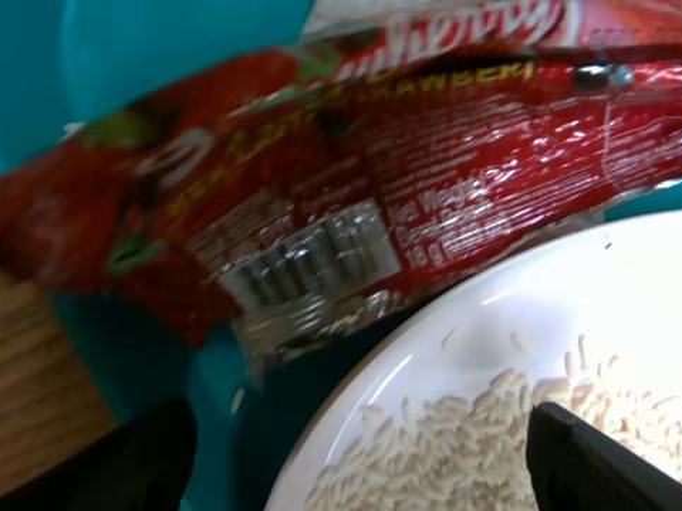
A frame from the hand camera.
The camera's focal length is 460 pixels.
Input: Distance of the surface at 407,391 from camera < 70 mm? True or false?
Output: False.
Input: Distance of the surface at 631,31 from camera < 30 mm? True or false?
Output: False.
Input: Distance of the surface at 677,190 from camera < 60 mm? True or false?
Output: False.
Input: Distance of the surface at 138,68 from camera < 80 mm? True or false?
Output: False.
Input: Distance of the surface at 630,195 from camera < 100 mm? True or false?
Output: True.
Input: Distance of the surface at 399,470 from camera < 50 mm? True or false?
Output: False.
